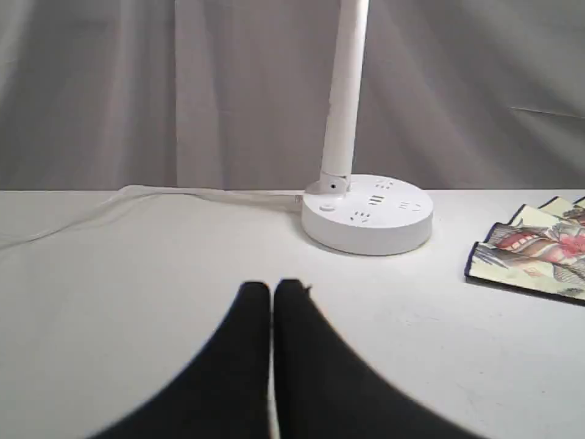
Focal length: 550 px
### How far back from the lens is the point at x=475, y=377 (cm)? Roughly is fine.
42 centimeters

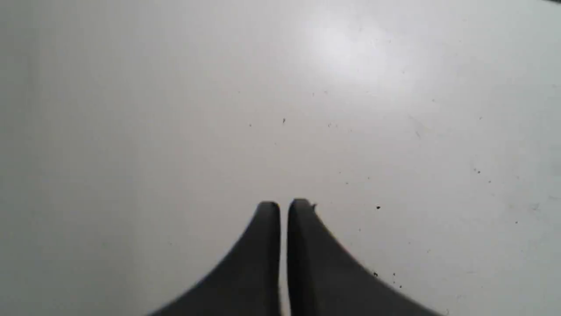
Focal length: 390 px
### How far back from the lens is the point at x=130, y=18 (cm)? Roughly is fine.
36 centimeters

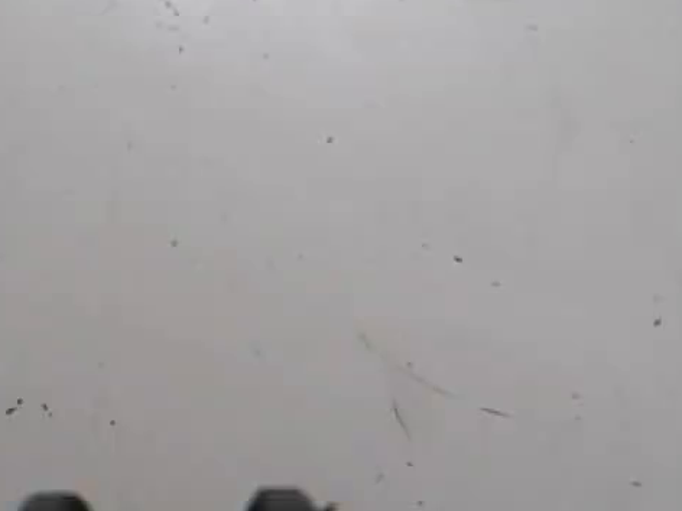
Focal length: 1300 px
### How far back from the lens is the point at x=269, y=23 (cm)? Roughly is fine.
26 centimeters

